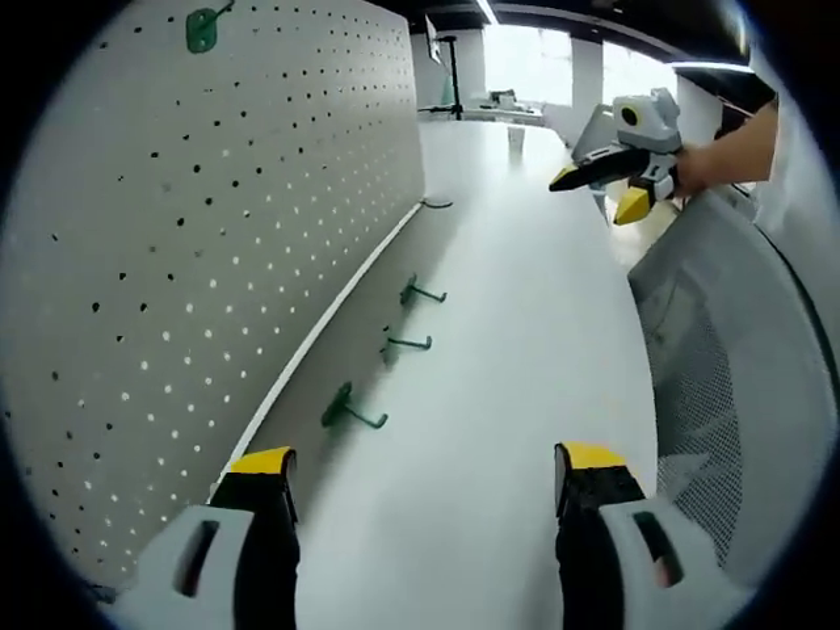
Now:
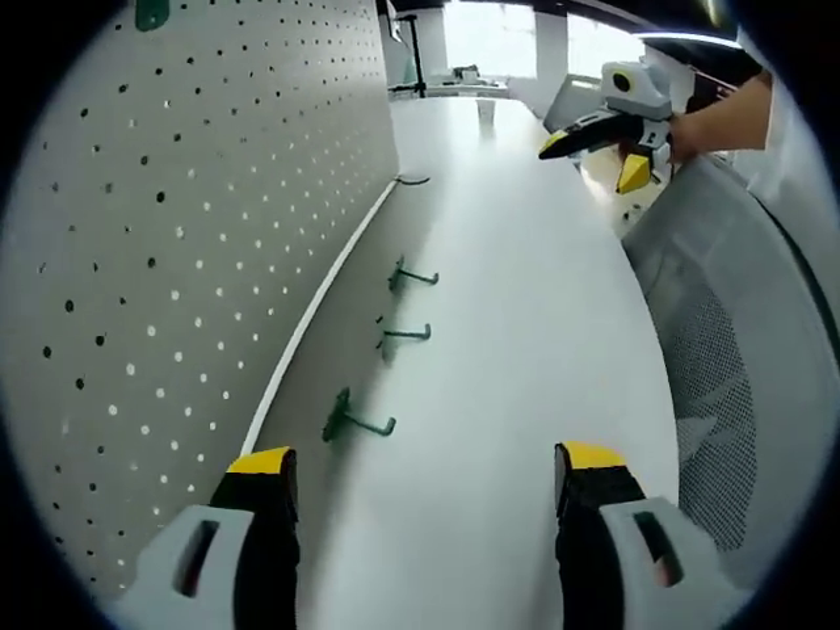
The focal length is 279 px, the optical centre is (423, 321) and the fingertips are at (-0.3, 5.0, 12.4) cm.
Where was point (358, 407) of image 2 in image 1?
[357, 401]
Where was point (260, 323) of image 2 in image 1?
[265, 338]
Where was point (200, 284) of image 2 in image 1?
[212, 299]
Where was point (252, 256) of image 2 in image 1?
[263, 278]
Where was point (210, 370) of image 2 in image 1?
[215, 375]
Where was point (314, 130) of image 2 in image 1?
[344, 152]
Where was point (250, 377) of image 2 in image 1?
[251, 385]
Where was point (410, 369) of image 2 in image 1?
[410, 373]
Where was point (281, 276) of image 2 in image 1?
[290, 296]
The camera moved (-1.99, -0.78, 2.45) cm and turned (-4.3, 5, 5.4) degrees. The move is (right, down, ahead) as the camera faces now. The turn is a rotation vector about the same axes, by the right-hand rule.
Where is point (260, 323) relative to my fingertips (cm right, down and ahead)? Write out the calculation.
In image 1: (265, 338)
Lens distortion: too large to triangulate
Depth by eye ≈ 19.4 cm
Right of the camera ≈ -12.9 cm
Down from the camera ≈ 0.2 cm
From the fingertips = (right, down, depth) - fingertips = (-12.9, 0.2, 19.4) - (-0.3, 5.0, 12.4) = (-12.6, -4.8, 7.0) cm
Is that point where the fingertips would close? no
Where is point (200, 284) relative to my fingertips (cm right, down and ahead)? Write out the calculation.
In image 1: (212, 299)
Lens distortion: too large to triangulate
Depth by eye ≈ 13.1 cm
Right of the camera ≈ -13.9 cm
Down from the camera ≈ -2.3 cm
From the fingertips = (right, down, depth) - fingertips = (-13.9, -2.3, 13.1) - (-0.3, 5.0, 12.4) = (-13.6, -7.3, 0.7) cm
Is that point where the fingertips would close? no
